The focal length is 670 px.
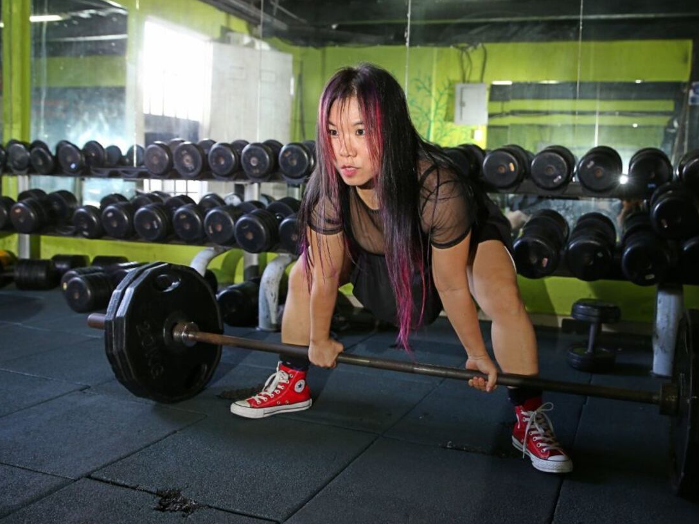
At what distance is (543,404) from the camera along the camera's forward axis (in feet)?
5.96

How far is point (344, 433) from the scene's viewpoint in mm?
1933

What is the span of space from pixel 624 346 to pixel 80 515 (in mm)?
2672

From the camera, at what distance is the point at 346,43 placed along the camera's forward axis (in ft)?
17.1

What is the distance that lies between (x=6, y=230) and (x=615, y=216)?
3.75 metres

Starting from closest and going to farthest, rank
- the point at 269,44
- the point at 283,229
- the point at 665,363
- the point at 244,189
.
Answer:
the point at 665,363 < the point at 283,229 < the point at 244,189 < the point at 269,44

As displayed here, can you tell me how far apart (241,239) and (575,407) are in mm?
1790

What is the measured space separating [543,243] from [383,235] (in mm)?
1321

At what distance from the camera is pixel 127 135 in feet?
15.7

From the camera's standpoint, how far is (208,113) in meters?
4.90

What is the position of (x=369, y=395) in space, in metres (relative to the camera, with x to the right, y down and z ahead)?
(0.07, 0.47, 2.33)

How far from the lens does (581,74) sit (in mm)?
4439

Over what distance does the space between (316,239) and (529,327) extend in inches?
23.9

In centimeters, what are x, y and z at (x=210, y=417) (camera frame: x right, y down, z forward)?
(-42, 47, 202)

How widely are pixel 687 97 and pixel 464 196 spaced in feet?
12.1

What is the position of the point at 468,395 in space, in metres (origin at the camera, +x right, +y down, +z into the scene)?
(0.43, 0.48, 2.38)

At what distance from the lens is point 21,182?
4.50 metres

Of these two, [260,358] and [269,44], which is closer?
[260,358]

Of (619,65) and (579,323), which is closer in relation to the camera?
(579,323)

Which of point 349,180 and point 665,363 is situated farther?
point 665,363

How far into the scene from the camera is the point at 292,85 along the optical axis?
16.2ft

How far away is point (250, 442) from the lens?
1.82 metres

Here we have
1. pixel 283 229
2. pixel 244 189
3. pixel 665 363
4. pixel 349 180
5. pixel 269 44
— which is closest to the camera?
pixel 349 180
